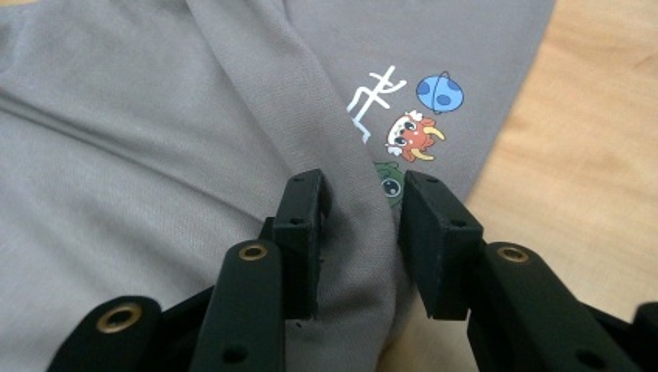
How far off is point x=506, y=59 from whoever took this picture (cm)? Point x=506, y=59 sits about 14.6 centimetres away.
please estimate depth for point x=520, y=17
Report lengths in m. Roughly 0.159 metres.
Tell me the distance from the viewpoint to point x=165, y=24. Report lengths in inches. Around 6.7 inches.
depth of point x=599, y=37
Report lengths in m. Looks like 0.153 metres.
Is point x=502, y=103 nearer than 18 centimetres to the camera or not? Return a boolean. true
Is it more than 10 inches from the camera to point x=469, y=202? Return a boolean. false
